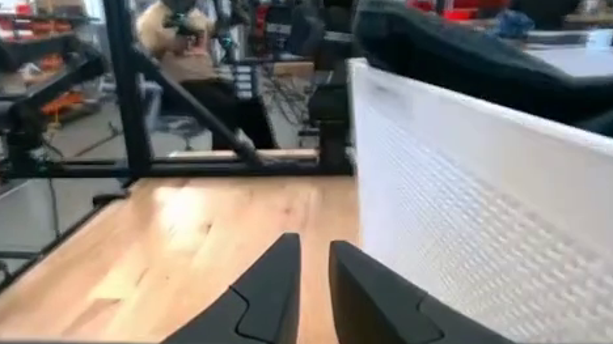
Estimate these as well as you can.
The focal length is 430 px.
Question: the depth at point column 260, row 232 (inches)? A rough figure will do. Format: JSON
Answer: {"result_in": 22}

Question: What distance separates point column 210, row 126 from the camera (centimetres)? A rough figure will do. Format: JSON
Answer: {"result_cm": 75}

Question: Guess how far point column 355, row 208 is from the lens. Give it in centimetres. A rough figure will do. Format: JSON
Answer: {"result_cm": 62}

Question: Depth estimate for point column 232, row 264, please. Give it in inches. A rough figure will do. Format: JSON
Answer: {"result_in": 19}

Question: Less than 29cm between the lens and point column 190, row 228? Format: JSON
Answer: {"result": false}

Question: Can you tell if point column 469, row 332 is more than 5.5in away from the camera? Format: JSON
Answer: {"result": false}

